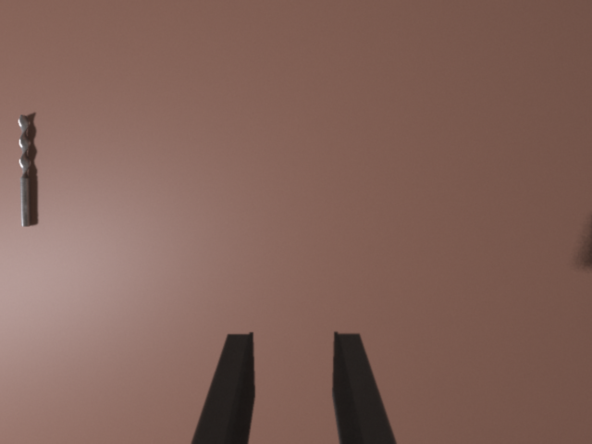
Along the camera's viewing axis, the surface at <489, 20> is 5.0 inches out.
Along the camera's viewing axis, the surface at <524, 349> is 5.3 inches out.
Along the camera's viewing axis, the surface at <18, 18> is 6.9 inches out.
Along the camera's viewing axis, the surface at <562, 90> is 4.9 inches out.
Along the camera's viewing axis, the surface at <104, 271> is 7.0 inches out.
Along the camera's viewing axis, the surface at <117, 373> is 7.2 inches out.
